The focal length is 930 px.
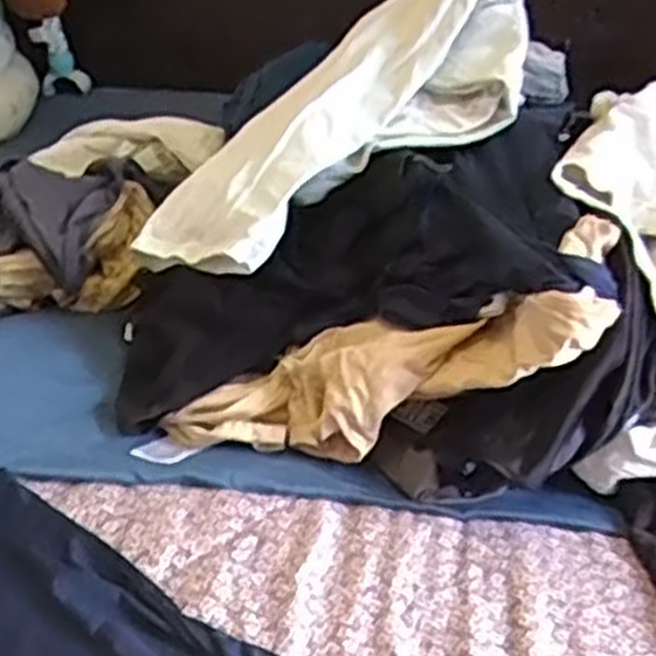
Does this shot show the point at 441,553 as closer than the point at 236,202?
Yes

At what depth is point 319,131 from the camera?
0.87m

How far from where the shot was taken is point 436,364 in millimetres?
776

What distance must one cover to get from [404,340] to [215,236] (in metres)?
0.20

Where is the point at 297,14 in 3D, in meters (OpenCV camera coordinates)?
(-0.062, -0.630, 1.875)

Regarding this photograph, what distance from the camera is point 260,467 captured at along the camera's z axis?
79.5cm

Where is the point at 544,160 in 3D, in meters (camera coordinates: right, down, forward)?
(0.196, -0.152, 0.859)

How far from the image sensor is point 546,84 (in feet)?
3.17

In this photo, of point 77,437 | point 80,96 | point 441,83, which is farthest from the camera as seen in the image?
point 80,96

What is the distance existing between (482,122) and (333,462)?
1.147 feet

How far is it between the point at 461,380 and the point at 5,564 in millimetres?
377

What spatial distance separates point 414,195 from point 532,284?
6.18 inches

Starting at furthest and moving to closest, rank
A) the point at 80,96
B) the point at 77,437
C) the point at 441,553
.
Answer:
1. the point at 80,96
2. the point at 77,437
3. the point at 441,553

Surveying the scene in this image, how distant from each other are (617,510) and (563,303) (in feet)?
0.67

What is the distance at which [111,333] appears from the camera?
893mm

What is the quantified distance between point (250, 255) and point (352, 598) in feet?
0.99

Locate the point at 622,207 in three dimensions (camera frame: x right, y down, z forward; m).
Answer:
(0.253, -0.103, 0.815)

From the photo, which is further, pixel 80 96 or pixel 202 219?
pixel 80 96

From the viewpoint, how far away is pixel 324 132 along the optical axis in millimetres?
871

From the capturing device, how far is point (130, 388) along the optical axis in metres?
0.85

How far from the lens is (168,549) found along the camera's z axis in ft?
2.38

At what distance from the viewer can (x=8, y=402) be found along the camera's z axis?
84.6cm
